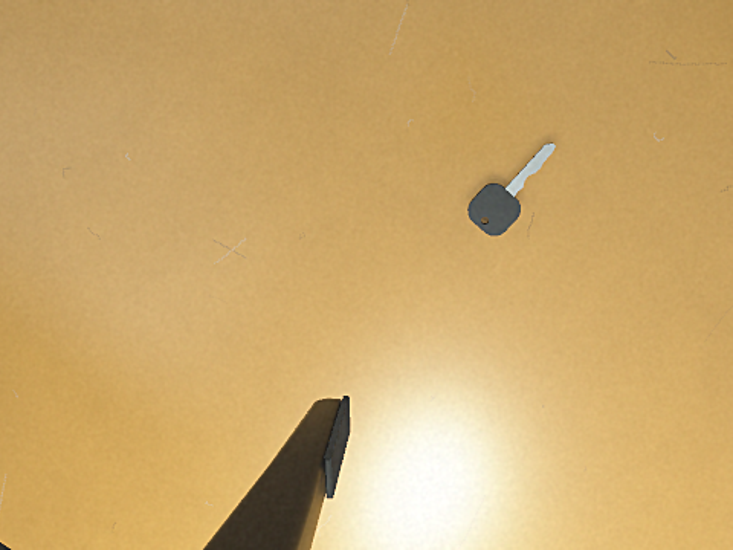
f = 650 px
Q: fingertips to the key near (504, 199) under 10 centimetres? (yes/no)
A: no
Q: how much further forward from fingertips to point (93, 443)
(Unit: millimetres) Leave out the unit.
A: 224
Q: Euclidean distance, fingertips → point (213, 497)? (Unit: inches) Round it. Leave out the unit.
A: 13
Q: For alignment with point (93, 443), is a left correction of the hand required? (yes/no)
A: yes
